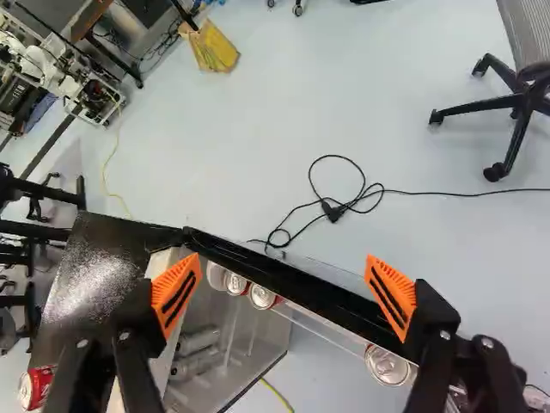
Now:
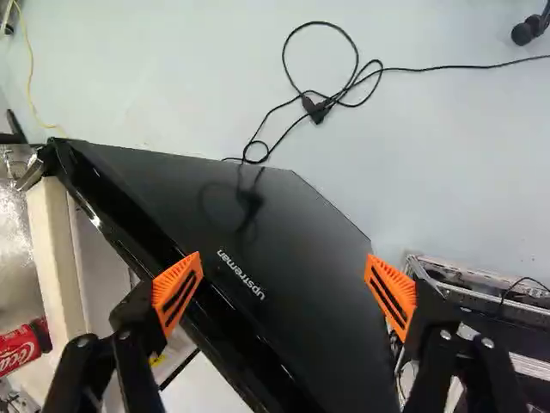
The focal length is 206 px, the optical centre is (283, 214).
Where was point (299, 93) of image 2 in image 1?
[319, 198]
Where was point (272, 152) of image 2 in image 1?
[294, 239]
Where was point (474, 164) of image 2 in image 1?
[470, 271]
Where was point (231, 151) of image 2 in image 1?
[257, 235]
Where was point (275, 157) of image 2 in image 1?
[295, 244]
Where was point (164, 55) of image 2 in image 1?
[221, 161]
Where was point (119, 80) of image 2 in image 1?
[182, 172]
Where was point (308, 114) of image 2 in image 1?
[325, 214]
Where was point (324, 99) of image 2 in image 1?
[339, 205]
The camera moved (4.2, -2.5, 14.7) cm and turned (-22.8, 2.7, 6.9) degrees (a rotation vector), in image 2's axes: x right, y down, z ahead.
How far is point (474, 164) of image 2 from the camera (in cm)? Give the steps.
Match in image 1: (470, 271)
Lens distortion: small
Without the rotation = (470, 271) rotated by (22.8, -2.7, -6.9) degrees = (452, 166)
Disparity in x = 452 − 474 = -22 px
Pixels from centre = 452 − 283 = 169 px
Depth = (focal length × move right − pixels from centre × move ahead) ÷ disparity = (206 × 4.2 − 169 × 14.7) ÷ (-22) = (865.2 − 2484.3) ÷ (-22) = -1619.1 ÷ (-22) = 73.6 cm
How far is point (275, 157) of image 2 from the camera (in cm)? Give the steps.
Match in image 1: (295, 244)
Lens distortion: small
Without the rotation = (295, 244) rotated by (22.8, -2.7, -6.9) degrees = (284, 160)
Disparity in x = 284 − 275 = 9 px, too small to triangulate
Depth ≈ 97.6 cm
